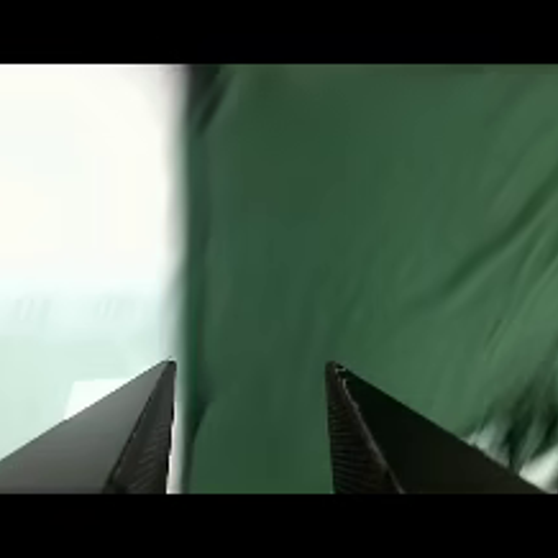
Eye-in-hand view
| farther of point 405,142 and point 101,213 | point 405,142 |
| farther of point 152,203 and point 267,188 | point 267,188 |
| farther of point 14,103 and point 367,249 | point 367,249 |
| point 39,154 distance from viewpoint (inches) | 9.2 |
